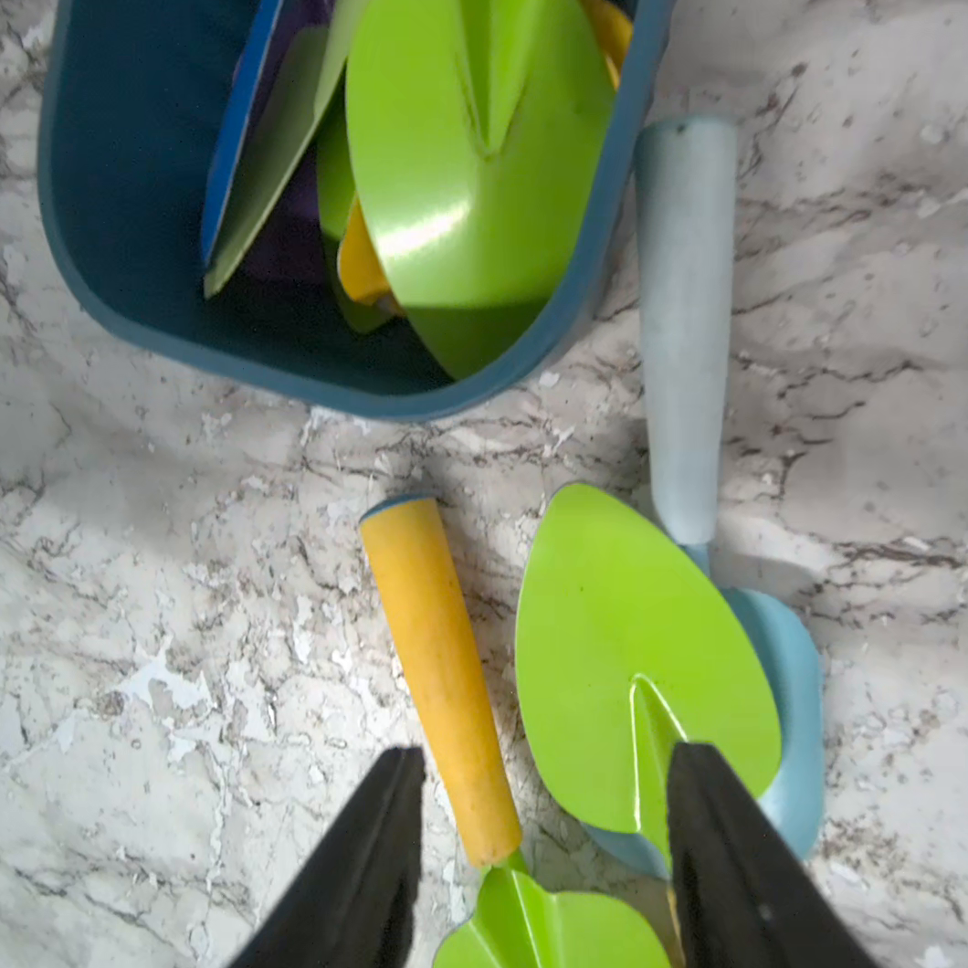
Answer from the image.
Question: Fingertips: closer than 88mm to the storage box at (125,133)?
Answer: No.

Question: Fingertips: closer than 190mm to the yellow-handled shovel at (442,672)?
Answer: Yes.

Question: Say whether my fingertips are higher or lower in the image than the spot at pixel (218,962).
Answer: Higher.

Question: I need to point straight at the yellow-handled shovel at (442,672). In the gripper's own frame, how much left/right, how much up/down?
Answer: 27mm to the left; 52mm down.

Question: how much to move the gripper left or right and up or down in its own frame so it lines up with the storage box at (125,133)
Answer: 123mm to the left; 82mm up.

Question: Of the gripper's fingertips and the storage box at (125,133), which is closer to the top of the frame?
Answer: The storage box at (125,133).

